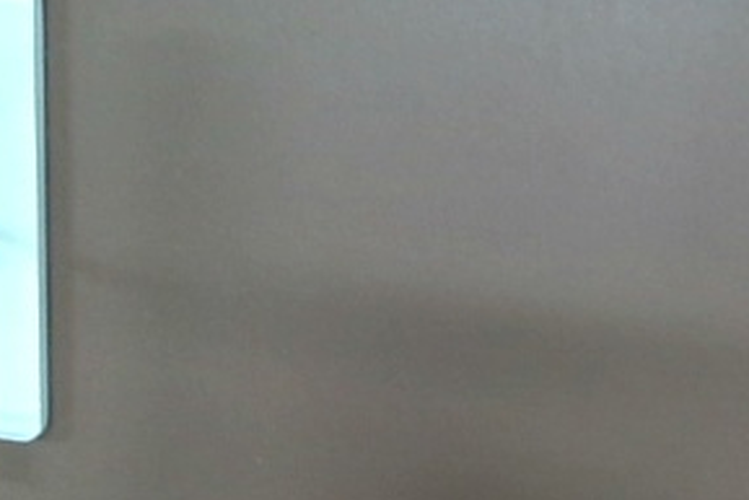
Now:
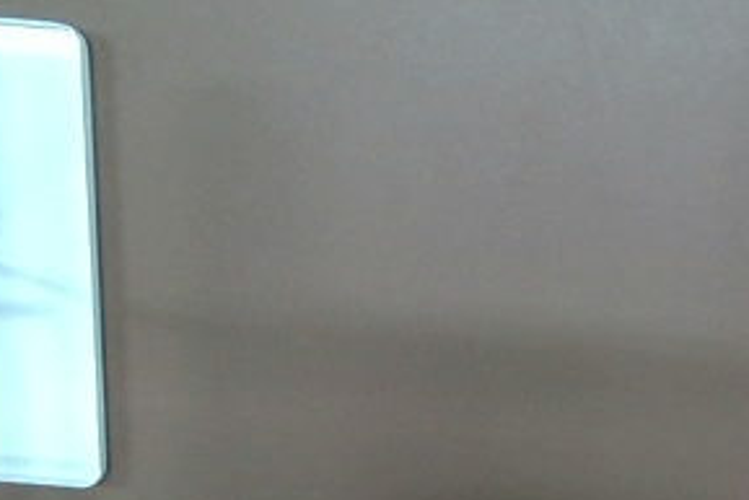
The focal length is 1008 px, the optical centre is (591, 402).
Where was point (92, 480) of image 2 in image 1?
[32, 434]
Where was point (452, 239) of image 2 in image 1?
[408, 208]
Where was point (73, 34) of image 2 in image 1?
out of view
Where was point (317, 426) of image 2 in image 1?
[263, 391]
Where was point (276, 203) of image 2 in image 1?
[229, 161]
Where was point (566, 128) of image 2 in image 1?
[528, 101]
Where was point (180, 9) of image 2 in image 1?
out of view
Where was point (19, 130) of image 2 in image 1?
out of view
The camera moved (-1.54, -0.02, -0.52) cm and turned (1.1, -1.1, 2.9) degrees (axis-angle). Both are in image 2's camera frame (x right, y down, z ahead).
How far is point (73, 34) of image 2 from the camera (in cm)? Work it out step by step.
Same point in image 1: out of view, so can't triangulate
Depth by eye ≈ 47.8 cm
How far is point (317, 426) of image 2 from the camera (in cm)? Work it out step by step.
Same point in image 1: (263, 391)
Lens distortion: small
Without the rotation = (263, 391) rotated by (-1.1, 1.1, -2.9) degrees = (285, 426)
Disparity in x = 285 - 317 = -32 px
Pixels from centre = 285 - 591 = -306 px
Depth = (focal length × move right - pixels from centre × move ahead) / disparity = (1008 × (-1.54) - (-306) × (-0.52)) / (-32) = (-1552.32 - 159.12) / (-32) = -1711.44 / (-32) = 53.5 cm
